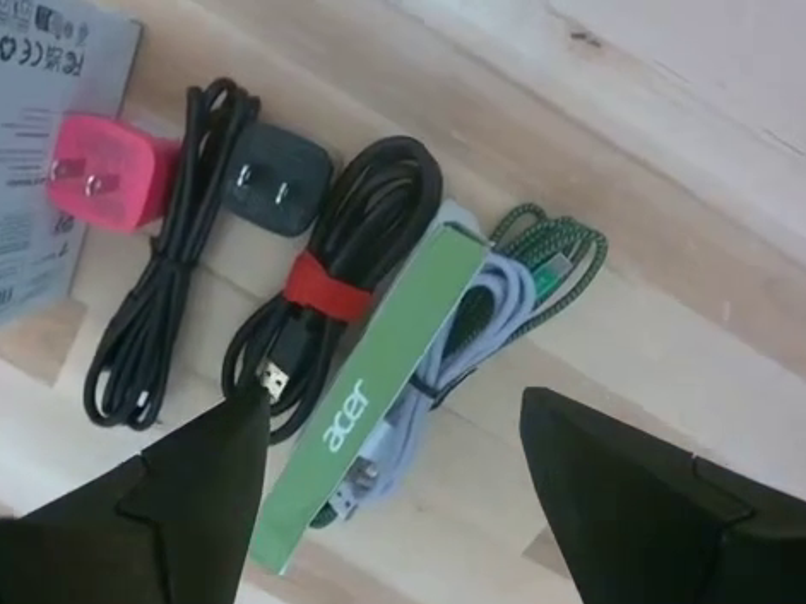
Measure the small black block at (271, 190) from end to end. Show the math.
Physical size ≈ 3.2 cm
Edges: (256, 225), (295, 136)
Size in the image = sqrt((295 - 256)^2 + (225 - 136)^2) = 97 px
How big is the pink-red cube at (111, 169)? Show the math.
Physical size ≈ 3.5 cm
Edges: (97, 225), (124, 124)
Size in the image = sqrt((124 - 97)^2 + (225 - 124)^2) = 105 px
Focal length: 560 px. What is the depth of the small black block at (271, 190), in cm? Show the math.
Depth = focal length * physical size / size in the image = 560 * 3.2 / 97 = 18.5 cm
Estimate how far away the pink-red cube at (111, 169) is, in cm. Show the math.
Depth = focal length * physical size / size in the image = 560 * 3.5 / 105 = 18.7 cm
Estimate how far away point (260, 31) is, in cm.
20.4
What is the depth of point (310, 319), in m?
0.211
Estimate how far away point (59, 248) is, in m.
0.218
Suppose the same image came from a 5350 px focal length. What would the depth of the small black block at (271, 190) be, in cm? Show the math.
Depth = focal length * physical size / size in the image = 5350 * 3.2 / 97 = 176.5 cm
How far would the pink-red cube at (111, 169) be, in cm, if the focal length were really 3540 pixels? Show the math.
Depth = focal length * physical size / size in the image = 3540 * 3.5 / 105 = 118.0 cm
